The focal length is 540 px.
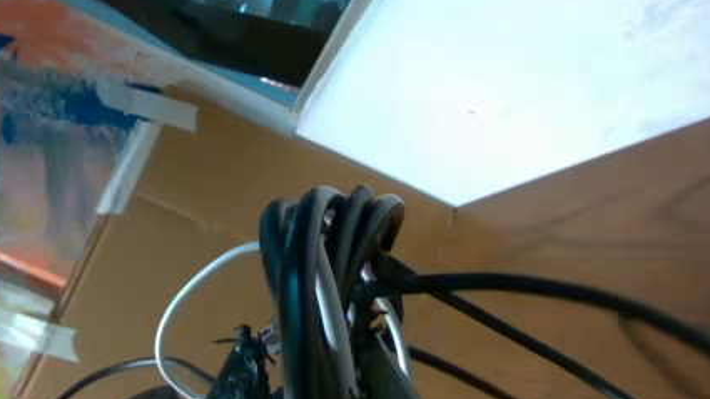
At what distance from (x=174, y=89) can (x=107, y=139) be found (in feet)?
0.502

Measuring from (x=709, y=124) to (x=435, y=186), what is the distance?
50.0cm

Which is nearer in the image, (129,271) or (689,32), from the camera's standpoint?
(689,32)

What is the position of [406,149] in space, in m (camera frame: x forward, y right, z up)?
(0.930, 0.083, 0.085)

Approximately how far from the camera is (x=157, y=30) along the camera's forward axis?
98.0 cm

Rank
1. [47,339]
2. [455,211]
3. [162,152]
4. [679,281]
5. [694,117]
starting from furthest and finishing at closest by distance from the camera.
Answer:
[455,211] → [162,152] → [47,339] → [694,117] → [679,281]

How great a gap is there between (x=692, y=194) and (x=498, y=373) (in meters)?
0.318

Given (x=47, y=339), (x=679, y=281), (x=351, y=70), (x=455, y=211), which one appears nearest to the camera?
(x=679, y=281)

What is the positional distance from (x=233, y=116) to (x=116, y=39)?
0.261 meters

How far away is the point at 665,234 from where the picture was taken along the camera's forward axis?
57.8 centimetres

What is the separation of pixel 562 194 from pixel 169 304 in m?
0.642

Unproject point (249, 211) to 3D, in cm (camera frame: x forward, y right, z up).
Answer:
(97.7, -19.5, -2.1)

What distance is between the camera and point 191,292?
0.916 meters

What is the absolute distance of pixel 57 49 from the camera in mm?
924

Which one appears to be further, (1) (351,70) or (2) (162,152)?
(2) (162,152)

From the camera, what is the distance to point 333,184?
3.391 ft

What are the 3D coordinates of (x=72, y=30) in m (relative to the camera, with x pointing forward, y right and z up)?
(0.937, -0.522, 0.312)

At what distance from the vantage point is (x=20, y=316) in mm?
840

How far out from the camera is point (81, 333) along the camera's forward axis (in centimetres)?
85.9

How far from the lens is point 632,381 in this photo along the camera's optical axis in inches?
21.29

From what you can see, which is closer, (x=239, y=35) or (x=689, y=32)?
(x=689, y=32)

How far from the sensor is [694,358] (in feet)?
1.618

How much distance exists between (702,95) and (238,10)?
0.607 metres
